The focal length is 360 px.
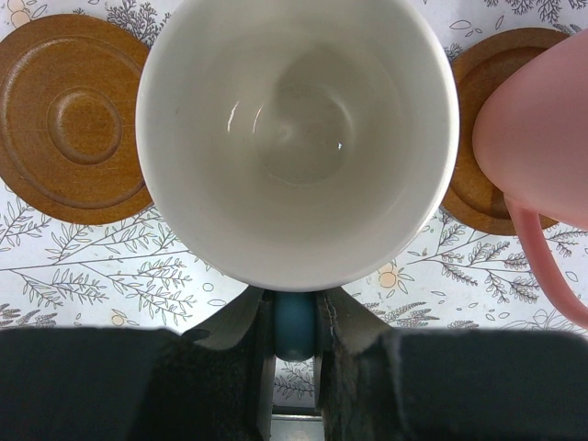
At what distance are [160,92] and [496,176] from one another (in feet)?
0.528

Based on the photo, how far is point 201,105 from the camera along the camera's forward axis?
0.349 feet

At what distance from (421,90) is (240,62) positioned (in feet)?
0.182

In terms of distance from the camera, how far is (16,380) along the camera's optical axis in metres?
0.031

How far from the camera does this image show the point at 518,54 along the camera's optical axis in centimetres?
18.5

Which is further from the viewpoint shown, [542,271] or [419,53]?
[542,271]

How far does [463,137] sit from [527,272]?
0.315ft

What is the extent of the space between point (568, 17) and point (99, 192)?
272 mm

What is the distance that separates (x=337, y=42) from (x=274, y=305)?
83mm

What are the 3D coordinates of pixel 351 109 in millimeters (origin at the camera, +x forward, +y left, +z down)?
(143, -22, -46)

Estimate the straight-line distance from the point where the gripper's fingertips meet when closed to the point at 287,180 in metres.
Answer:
0.040

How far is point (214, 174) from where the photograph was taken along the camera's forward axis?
116 mm

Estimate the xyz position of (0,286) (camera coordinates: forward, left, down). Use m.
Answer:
(0.218, 0.182, 0.038)

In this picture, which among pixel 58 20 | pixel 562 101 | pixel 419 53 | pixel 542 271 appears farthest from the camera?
pixel 58 20

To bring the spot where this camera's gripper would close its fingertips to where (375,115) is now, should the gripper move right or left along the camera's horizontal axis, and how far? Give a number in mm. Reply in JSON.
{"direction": "right", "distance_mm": 28}

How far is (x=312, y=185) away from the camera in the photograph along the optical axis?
15.6 centimetres

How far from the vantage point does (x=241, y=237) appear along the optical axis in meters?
0.106

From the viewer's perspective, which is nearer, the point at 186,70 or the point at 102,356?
the point at 102,356

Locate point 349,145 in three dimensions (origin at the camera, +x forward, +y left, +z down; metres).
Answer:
(0.151, -0.022, -0.033)

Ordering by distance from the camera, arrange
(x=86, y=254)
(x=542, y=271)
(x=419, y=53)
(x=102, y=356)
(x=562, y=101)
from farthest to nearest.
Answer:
(x=86, y=254) → (x=542, y=271) → (x=562, y=101) → (x=419, y=53) → (x=102, y=356)

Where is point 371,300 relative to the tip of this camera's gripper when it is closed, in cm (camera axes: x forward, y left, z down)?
(7.2, -4.6, 2.8)

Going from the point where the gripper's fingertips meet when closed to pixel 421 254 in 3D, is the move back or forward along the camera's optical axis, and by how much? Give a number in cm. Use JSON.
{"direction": "forward", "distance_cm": 6.7}

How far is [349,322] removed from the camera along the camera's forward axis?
8.2cm

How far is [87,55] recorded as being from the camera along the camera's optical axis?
18.5 cm

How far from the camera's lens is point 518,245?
21.6 centimetres

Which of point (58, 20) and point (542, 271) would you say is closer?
point (542, 271)

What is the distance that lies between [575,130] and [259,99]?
4.25 inches
